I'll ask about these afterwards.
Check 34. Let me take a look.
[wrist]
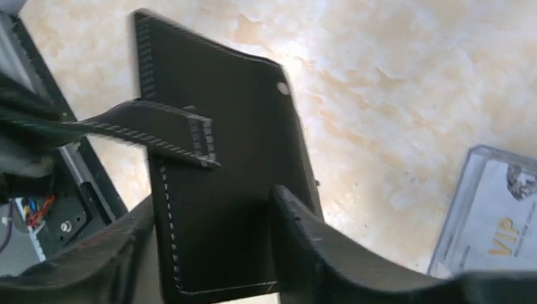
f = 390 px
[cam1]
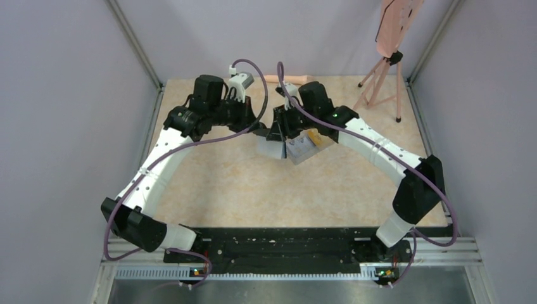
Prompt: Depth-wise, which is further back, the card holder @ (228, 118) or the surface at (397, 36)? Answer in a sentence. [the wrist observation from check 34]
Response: Between the card holder @ (228, 118) and the surface at (397, 36), the object deeper in the scene is the surface at (397, 36).

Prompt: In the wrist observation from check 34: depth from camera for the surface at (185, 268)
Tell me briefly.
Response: The depth of the surface at (185, 268) is 0.113 m.

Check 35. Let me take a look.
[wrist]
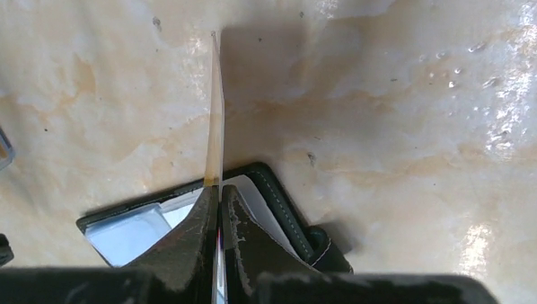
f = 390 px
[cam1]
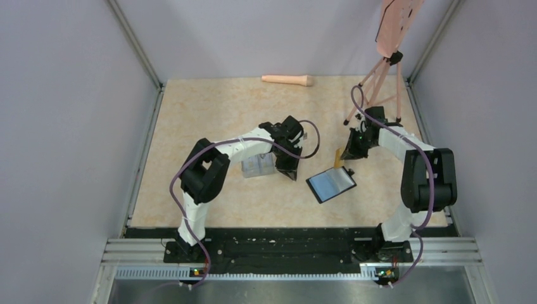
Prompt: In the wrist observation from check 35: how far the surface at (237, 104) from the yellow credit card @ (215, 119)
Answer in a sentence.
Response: From the surface at (237, 104) to the yellow credit card @ (215, 119) it is 0.014 m.

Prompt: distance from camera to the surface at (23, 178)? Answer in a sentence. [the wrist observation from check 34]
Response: Along the camera's viewing axis, the surface at (23, 178) is 0.450 m out.

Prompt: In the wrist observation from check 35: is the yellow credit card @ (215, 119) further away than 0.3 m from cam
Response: No

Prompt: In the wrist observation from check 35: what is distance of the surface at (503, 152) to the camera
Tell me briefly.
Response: The scene depth at the surface at (503, 152) is 0.137 m.

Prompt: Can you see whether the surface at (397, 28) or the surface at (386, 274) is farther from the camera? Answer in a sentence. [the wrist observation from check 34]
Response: From the camera's viewpoint, the farther of the surface at (397, 28) and the surface at (386, 274) is the surface at (397, 28).

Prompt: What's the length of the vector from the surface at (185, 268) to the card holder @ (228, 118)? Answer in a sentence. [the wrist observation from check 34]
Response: As the crow flies, the surface at (185, 268) to the card holder @ (228, 118) is 0.060 m.

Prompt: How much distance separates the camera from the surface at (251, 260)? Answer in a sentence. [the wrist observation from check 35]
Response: The distance between the lens and the surface at (251, 260) is 0.081 m.

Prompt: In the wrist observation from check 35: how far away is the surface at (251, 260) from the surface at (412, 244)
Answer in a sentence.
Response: The Euclidean distance from the surface at (412, 244) to the surface at (251, 260) measures 0.112 m.

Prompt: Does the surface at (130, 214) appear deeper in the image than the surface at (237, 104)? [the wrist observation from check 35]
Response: Yes

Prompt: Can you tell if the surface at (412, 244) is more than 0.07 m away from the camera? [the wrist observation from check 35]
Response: Yes

